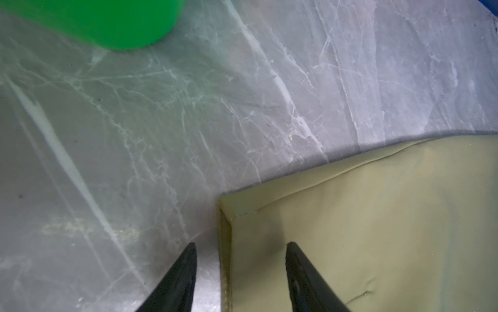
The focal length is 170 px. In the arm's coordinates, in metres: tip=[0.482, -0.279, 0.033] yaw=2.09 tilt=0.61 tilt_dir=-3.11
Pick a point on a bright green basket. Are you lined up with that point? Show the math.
Bright green basket: at (115, 24)
Where the gripper would land if lowered vertically: (235, 244)
Error right in the image ≈ -0.059 m
Error up in the image ≈ 0.100 m
Image right, in the arm's axes = (cos(yaw), sin(yaw)) = (cos(2.09), sin(2.09)) = (-0.496, 0.868)
Image up, in the arm's axes = (-sin(yaw), cos(yaw)) = (-0.868, -0.496)
Move = error right · image right + error up · image up = -0.059 · (-0.496, 0.868) + 0.100 · (-0.868, -0.496) = (-0.058, -0.101) m
Goal = tip + move = (0.482, -0.279) + (-0.058, -0.101) = (0.424, -0.380) m
Distance to move = √((-0.058)² + (-0.101)²) = 0.116 m
Lined up (within 0.02 m)? 0.116 ≥ 0.02, so no
